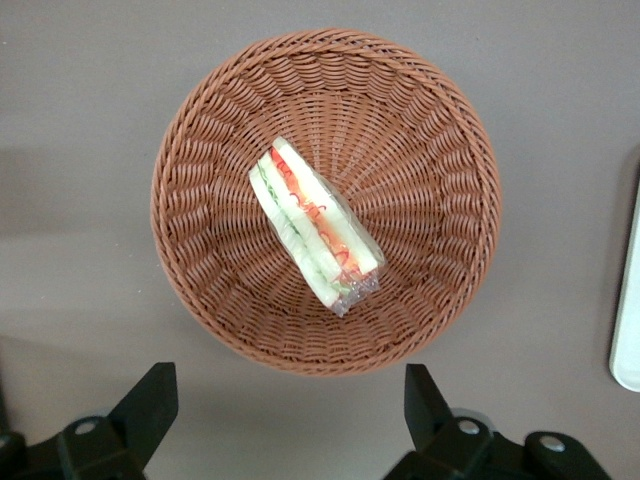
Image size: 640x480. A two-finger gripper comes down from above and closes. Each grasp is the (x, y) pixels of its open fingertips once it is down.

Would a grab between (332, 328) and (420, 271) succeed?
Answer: No

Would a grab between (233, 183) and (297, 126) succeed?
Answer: No

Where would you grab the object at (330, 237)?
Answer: [[294, 283], [361, 203]]

